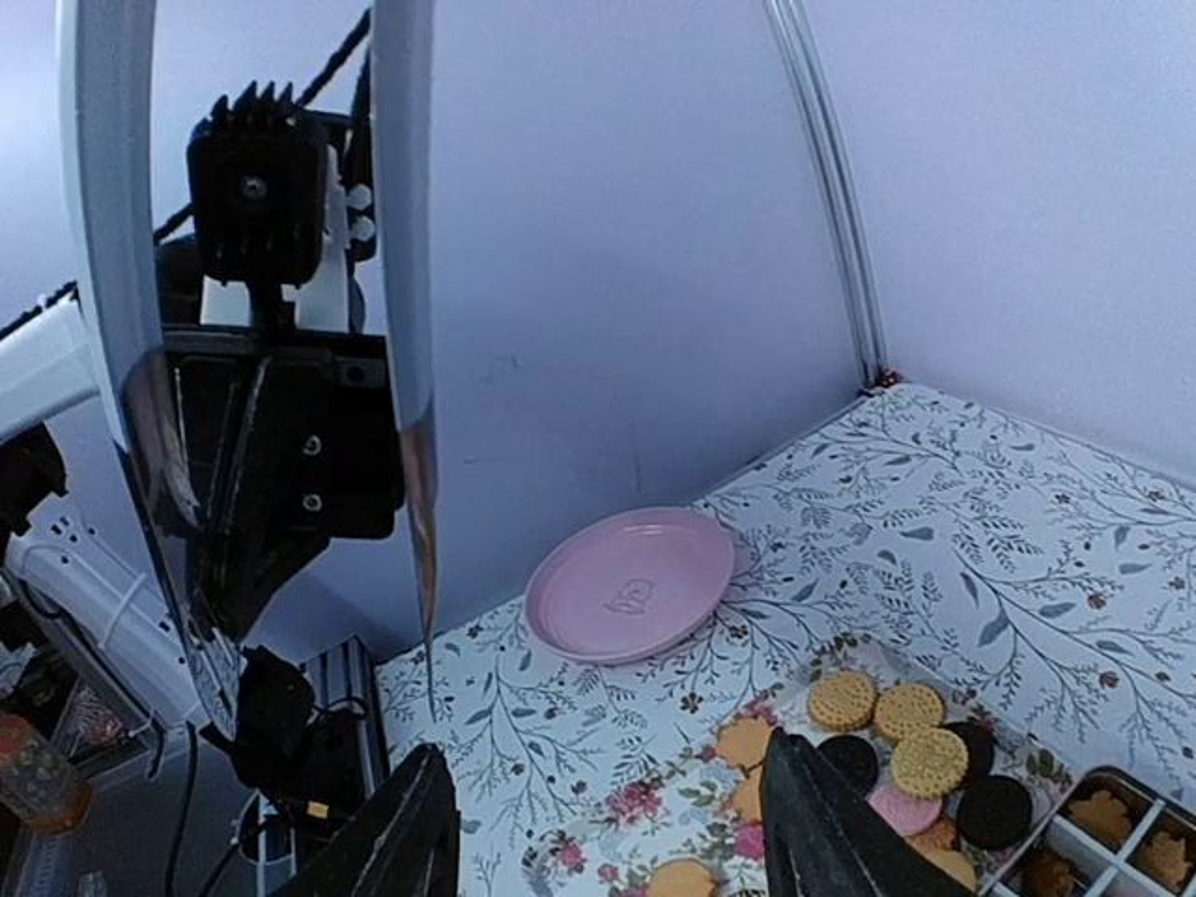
Q: Roughly how far is the pink plate near (638, 580) from the floral tray near (669, 813) in the actual scene in meters?
A: 0.248
Q: Tell me the width of the pink plate near (638, 580) in the real world. Give it in meters.
A: 0.195
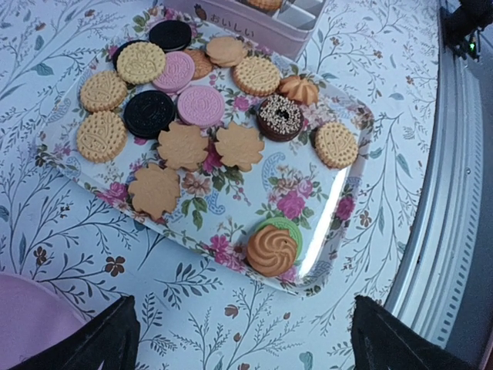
Q: Roughly how far is the swirl cookie near (271, 250) from the pink plate near (36, 320) in the actual scene in meters?
A: 0.219
Q: Tell me the width of the swirl cookie near (271, 250) in the real world. Give it in meters.
A: 0.038
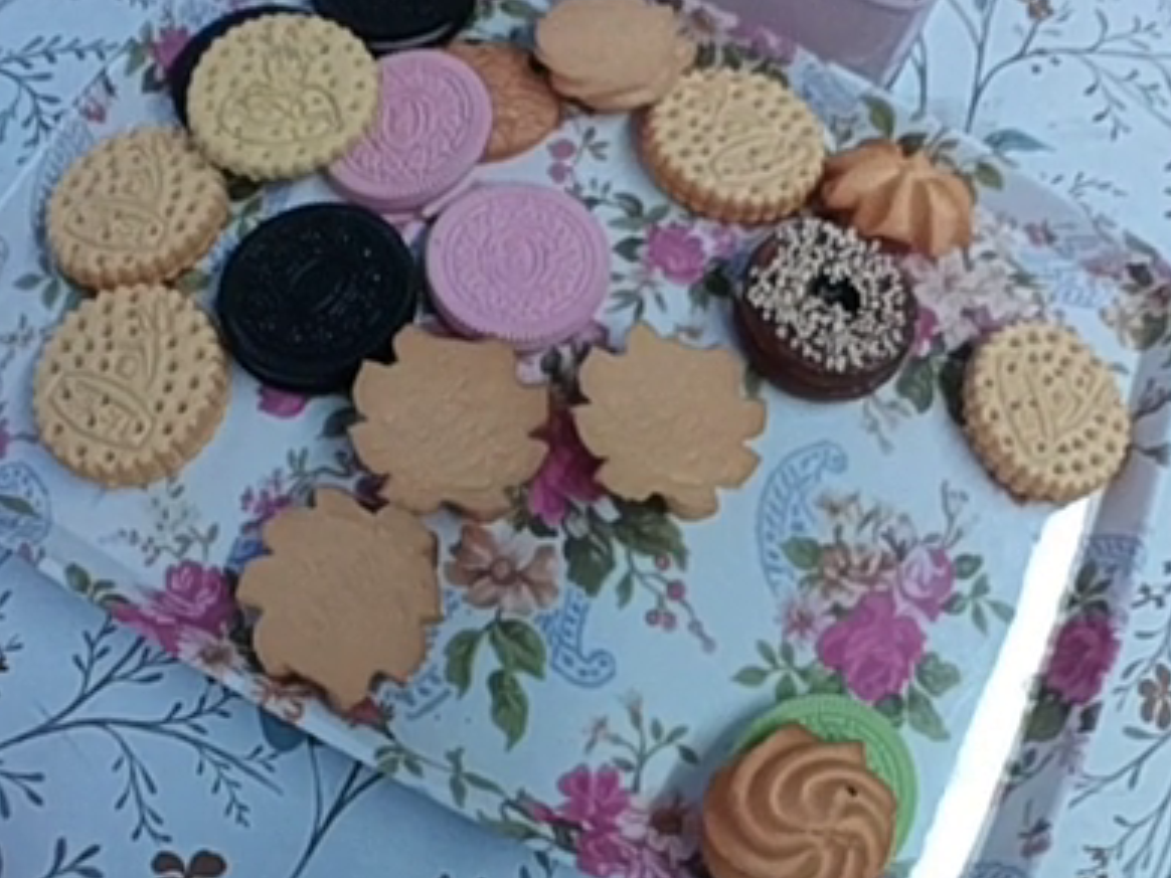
Q: Roughly how far is the swirl cookie near (795, 828) from the flowered tray near (614, 638) in the actual scene in meters?
A: 0.057
